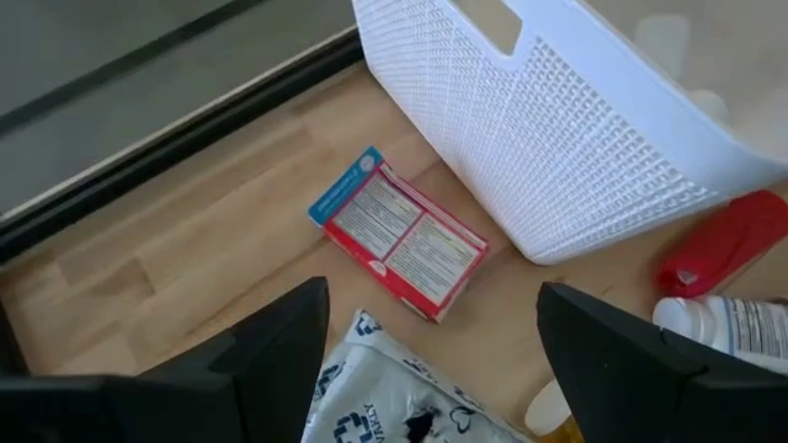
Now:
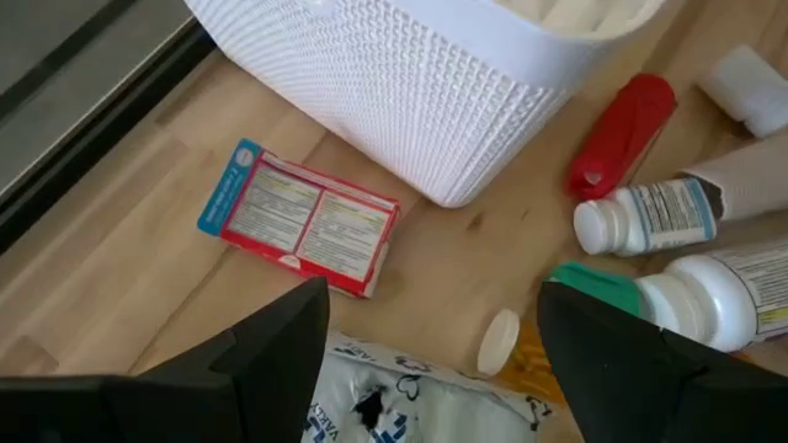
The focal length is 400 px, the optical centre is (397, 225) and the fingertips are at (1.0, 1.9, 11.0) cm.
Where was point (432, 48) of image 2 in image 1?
[607, 126]
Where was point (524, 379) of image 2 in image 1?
out of view
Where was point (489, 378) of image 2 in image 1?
[533, 436]
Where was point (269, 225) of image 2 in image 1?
[367, 229]
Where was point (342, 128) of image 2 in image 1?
[459, 162]
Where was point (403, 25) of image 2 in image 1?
[586, 100]
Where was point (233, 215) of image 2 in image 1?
[340, 211]
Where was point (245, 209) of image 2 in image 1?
[351, 208]
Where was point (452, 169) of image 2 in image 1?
[563, 230]
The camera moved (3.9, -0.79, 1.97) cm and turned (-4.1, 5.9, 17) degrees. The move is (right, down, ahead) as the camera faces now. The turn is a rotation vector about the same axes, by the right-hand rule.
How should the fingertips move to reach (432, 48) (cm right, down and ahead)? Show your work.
Same point in image 1: (607, 126)
Lens distortion: small
Corrected for the turn = (607, 126) rotated by (4.1, -5.9, -17) degrees = (521, 50)
Shift in x = 521 - 432 = 89 px
Pixels from centre = 521 - 397 = 124 px
Depth = (focal length · move right - pixels from centre · move ahead) / shift = (400 · 3.9 - 124 · 1.97) / 89 = (1560 - 244.28) / 89 = 1315.72 / 89 = 14.8 cm
Right of the camera = (x - centre x) · depth / focal length = (432 - 397) · 14.8 / 400 = 1.3 cm
Down from the camera = (y - centre y) · depth / focal length = (48 - 225) · 14.8 / 400 = -6.5 cm
Offset = (right, down, depth) - fingertips = (1.3, -6.5, 14.8) - (1.0, 1.9, 11.0) = (0.3, -8.4, 3.8) cm
Is that point where the fingertips would close? no
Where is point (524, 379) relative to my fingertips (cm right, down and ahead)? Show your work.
Same point in image 1: out of view, so can't triangulate
Depth by eye ≈ 27.8 cm
Right of the camera = (x - centre x) · depth / focal length = (524 - 397) · 27.8 / 400 = 8.8 cm
Down from the camera = (y - centre y) · depth / focal length = (379 - 225) · 27.8 / 400 = 10.7 cm
Offset = (right, down, depth) - fingertips = (8.8, 10.7, 27.8) - (1.0, 1.9, 11.0) = (7.8, 8.8, 16.8) cm
Is that point where the fingertips would close? no
